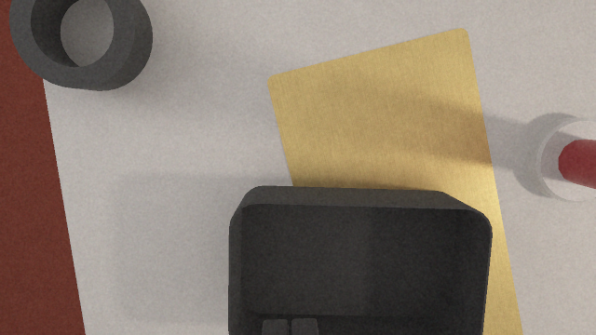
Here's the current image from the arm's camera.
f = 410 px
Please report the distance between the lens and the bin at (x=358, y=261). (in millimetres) It's about 453 mm away.
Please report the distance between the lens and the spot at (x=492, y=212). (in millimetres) It's about 450 mm away.
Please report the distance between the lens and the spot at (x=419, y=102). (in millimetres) It's about 433 mm away.
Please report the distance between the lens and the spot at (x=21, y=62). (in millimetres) It's about 1255 mm away.
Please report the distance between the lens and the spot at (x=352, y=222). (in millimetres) It's about 447 mm away.
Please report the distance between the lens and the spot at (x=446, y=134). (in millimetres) It's about 438 mm away.
